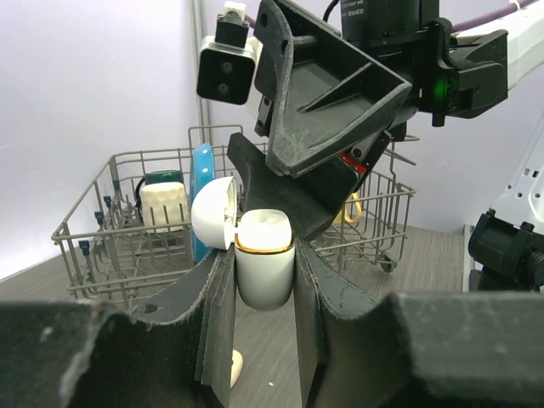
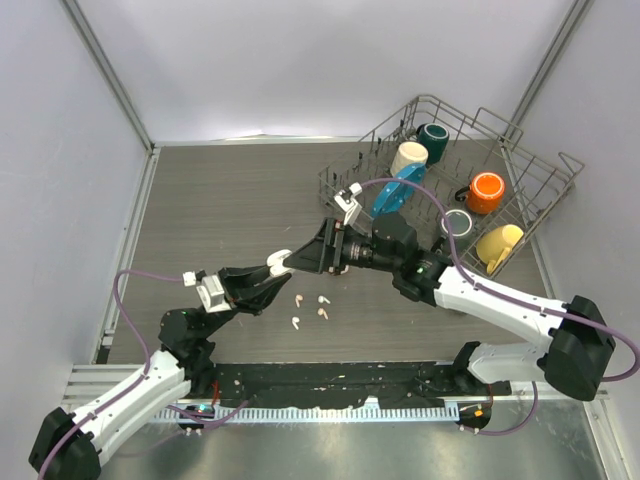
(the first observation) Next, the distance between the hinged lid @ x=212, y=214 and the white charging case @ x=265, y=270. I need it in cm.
2.7 centimeters.
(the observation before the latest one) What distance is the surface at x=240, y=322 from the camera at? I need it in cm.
47.6 centimeters.
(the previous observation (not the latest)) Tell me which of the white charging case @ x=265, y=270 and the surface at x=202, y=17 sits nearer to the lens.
The white charging case @ x=265, y=270.
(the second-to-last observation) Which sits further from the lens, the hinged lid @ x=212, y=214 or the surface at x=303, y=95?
The surface at x=303, y=95.
